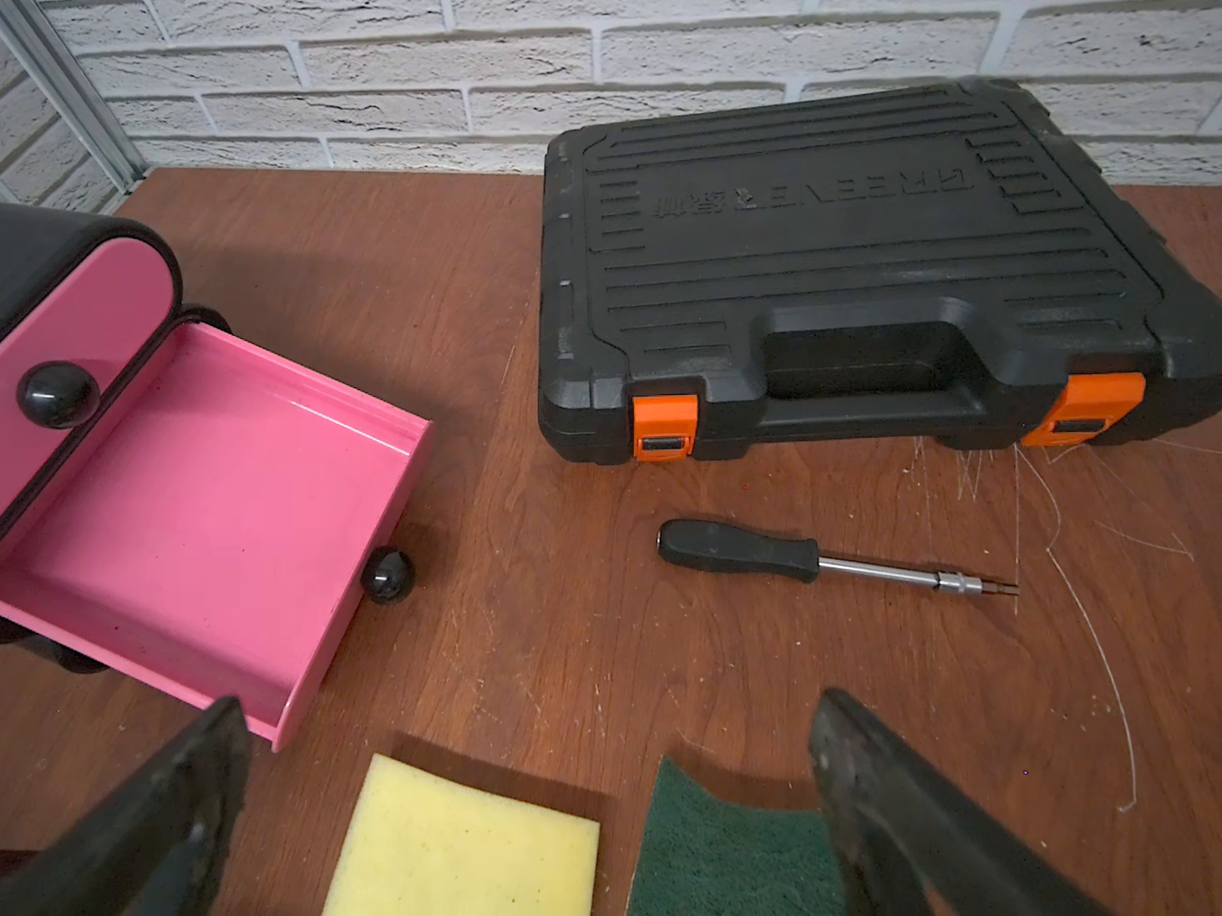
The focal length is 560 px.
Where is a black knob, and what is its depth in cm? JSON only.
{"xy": [56, 396], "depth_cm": 26.0}
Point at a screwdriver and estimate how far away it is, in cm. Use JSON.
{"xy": [702, 545], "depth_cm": 31.9}
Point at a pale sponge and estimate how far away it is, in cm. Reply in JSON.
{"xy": [446, 847], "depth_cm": 26.1}
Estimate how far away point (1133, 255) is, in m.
0.315
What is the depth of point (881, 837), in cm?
8.0
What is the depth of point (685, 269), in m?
0.362
